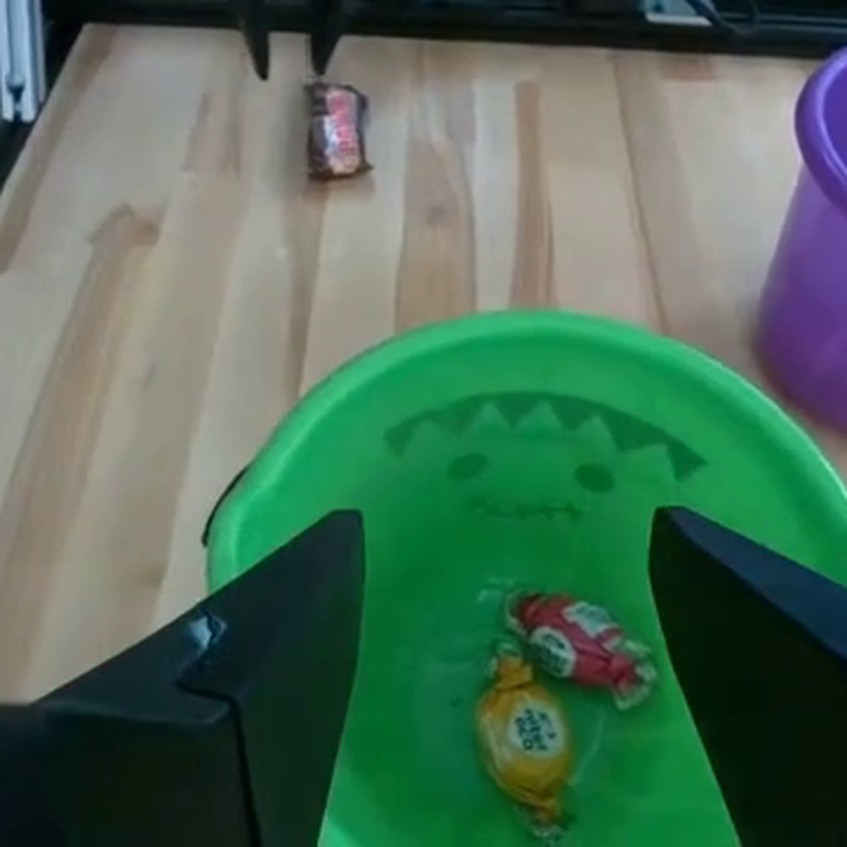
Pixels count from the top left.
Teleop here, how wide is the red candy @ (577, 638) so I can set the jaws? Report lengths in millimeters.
28 mm

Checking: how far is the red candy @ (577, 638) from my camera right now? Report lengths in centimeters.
28.6 cm

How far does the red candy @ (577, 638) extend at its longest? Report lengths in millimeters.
61 mm

